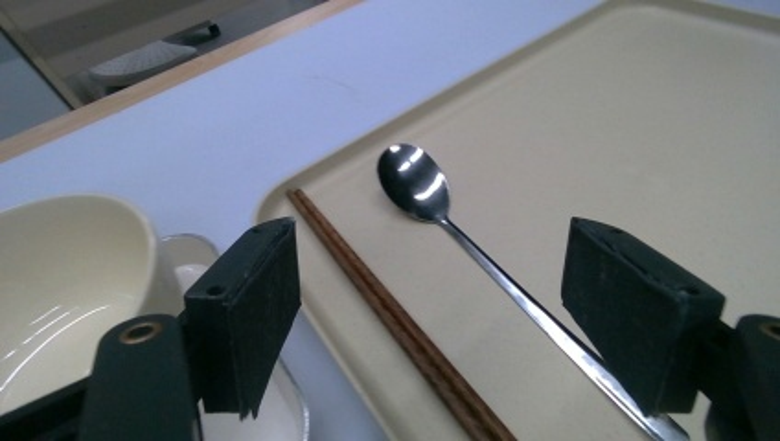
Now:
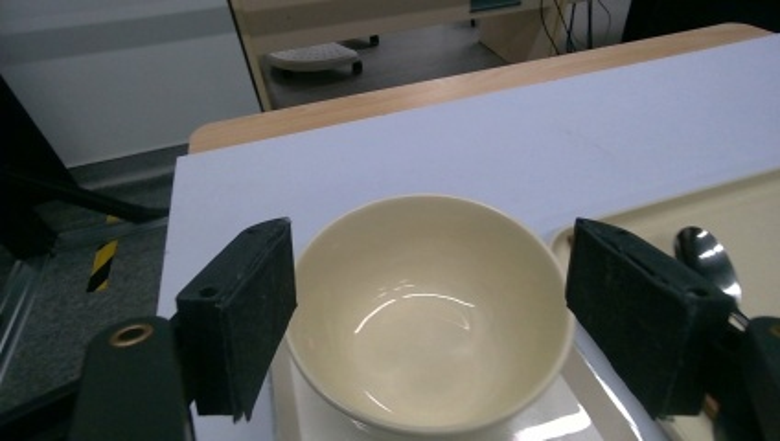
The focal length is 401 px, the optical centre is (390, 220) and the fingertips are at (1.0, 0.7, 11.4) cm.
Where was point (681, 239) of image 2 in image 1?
[383, 156]
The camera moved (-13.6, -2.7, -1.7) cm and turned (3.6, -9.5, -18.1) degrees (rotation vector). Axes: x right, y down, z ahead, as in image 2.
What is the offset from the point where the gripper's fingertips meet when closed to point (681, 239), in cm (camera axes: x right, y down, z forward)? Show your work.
Match in image 1: (383, 156)
Lens distortion: small
With the camera's turn undone = (383, 156) rotated by (-3.6, 9.5, 18.1) degrees = (465, 192)
Parallax in x = 465 - 681 = -216 px
Pixels from centre = 465 - 390 = 75 px
Depth = (focal length * move right - pixels from centre * move ahead) / parallax = (401 * (-13.6) - 75 * (-1.7)) / (-216) = (-5453.6 - (-127.5)) / (-216) = -5326.1 / (-216) = 24.7 cm
Right of the camera ≈ 18.2 cm
Down from the camera ≈ 1.2 cm
Offset = (right, down, depth) - fingertips = (18.2, 1.2, 24.7) - (1.0, 0.7, 11.4) = (17.2, 0.5, 13.3) cm
Would closing now pinch that exact spot? no
